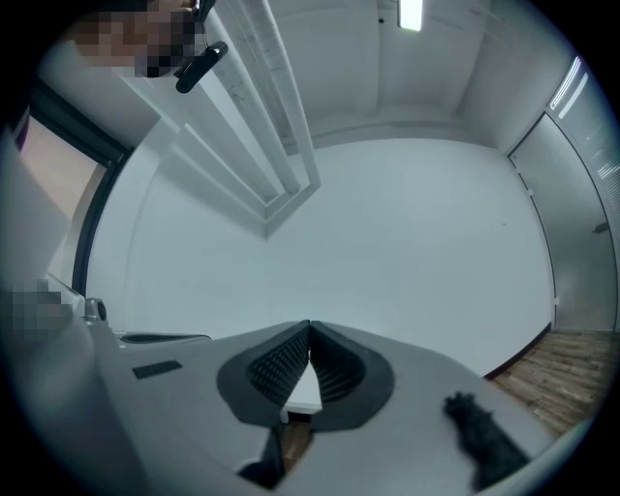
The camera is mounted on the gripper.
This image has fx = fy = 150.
3D dist pixel <201, 322> to pixel <211, 160>: 85.2 centimetres
pixel <328, 122> z distance from camera: 164.4 centimetres
pixel <331, 316> z-depth: 94.1 centimetres
pixel <271, 140> to pixel <212, 269> straight line: 81.5 centimetres
